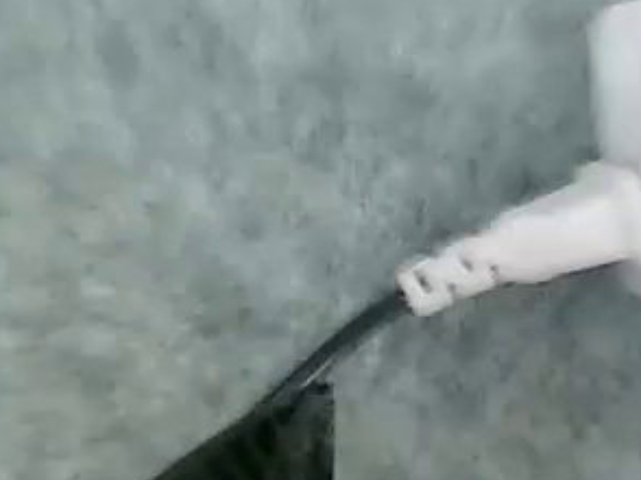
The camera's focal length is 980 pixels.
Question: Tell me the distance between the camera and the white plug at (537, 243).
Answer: 14.5cm

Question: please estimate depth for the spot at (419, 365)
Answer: 16.7cm

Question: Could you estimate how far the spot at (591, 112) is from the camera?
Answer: 16.0cm

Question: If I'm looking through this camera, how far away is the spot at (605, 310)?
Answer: 17.0cm

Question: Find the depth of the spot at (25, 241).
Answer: 15.3cm

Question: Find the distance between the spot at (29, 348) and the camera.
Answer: 15.7cm

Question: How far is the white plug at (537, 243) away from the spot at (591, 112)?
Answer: 2.9cm

